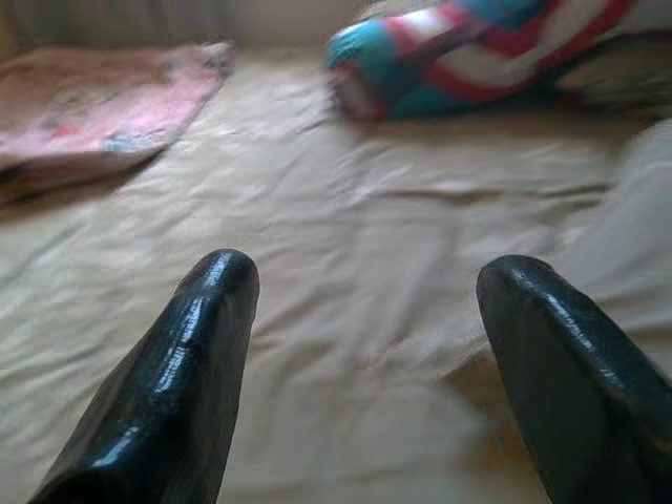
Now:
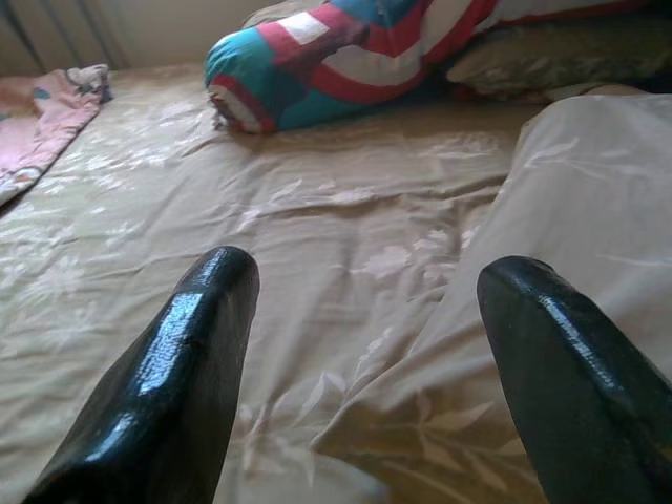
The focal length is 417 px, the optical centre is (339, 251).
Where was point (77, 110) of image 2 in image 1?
[203, 82]
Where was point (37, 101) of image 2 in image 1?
[169, 71]
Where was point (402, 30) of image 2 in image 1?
[522, 35]
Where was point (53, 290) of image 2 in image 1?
[191, 236]
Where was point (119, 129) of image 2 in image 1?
[239, 102]
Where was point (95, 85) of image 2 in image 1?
[219, 61]
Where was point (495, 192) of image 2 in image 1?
[597, 198]
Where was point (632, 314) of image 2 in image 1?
out of view
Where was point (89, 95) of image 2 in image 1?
[213, 69]
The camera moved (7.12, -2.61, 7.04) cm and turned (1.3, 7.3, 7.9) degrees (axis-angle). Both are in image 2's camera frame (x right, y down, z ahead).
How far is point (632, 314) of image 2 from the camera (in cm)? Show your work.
In image 1: out of view, so can't triangulate
Estimated depth ≈ 29.5 cm
